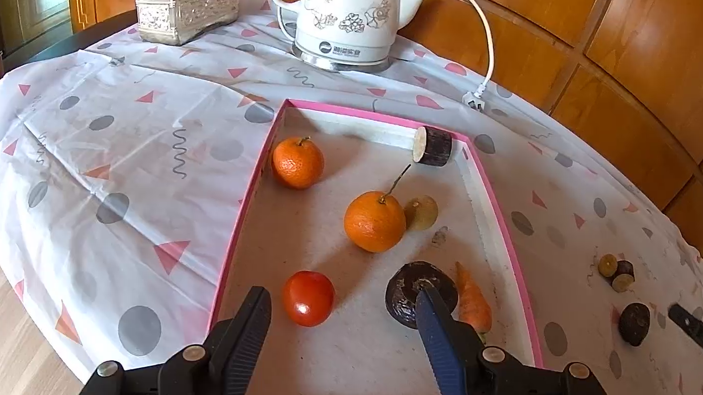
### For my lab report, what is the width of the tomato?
0.029m.

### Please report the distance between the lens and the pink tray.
0.248m.

